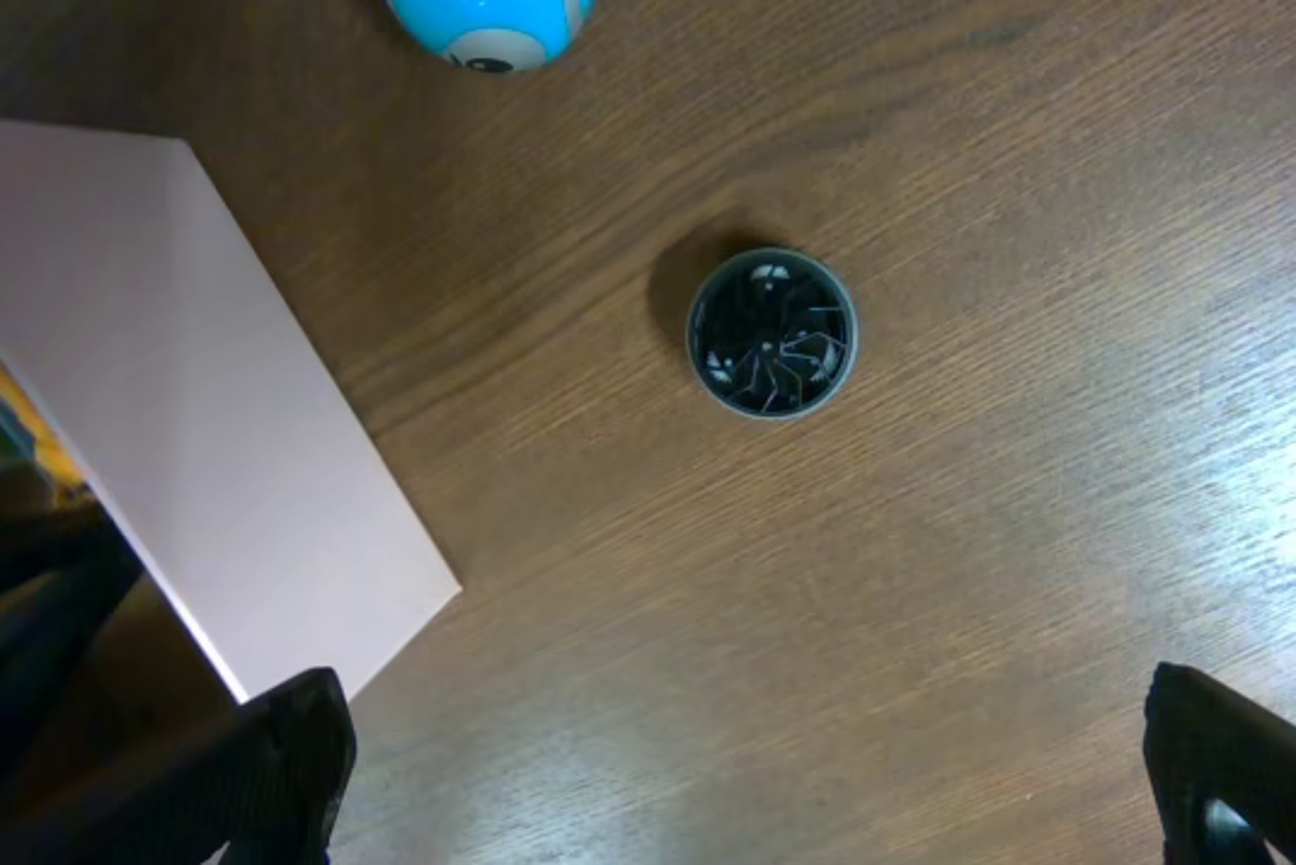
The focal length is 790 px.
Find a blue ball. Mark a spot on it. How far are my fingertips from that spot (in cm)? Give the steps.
Where the fingertips would meet: at (725, 715), depth ≈ 9.5 cm
Blue ball: at (495, 30), depth ≈ 20.3 cm
Ahead = object depth - fingertip depth = 20.3 - 9.5 = 10.8 cm
Right of the fingertips ≈ -6.0 cm
Down from the fingertips ≈ -13.8 cm
Distance = sqrt(ahead^2 + right^2 + down^2) = sqrt(10.8^2 + (-6.0)^2 + (-13.8)^2) = 18.5 cm
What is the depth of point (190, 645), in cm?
32.8
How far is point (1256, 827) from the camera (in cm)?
7.5
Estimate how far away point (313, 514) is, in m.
0.253
